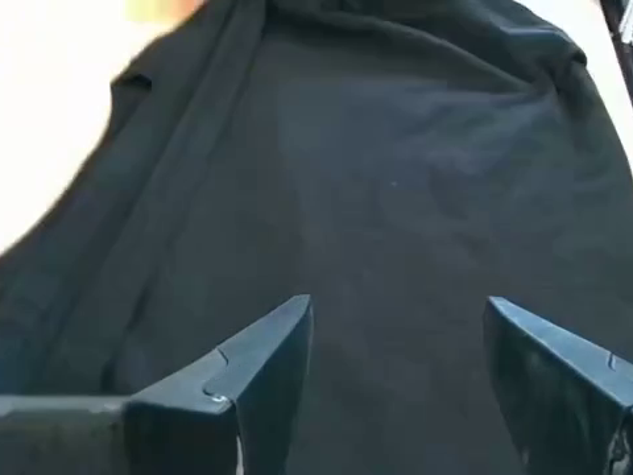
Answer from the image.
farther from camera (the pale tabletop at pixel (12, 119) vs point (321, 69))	Point (321, 69)
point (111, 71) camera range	0.315 meters
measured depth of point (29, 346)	0.206 meters
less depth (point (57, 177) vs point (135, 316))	Point (135, 316)
